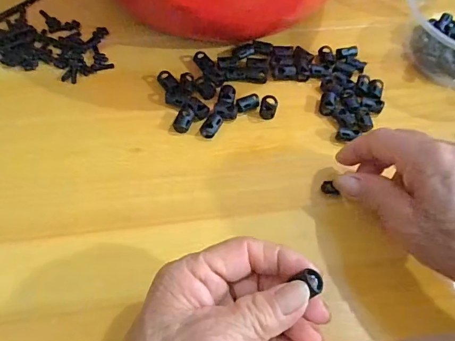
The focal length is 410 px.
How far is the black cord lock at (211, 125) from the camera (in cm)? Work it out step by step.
Edges: (219, 115), (203, 137)
Physical size: about 2.3 cm
Apparent size = sqrt((219 - 203)^2 + (137 - 115)^2) = 27 px
Distance = focal length * physical size / apparent size = 410 * 2.3 / 27 = 34.9 cm
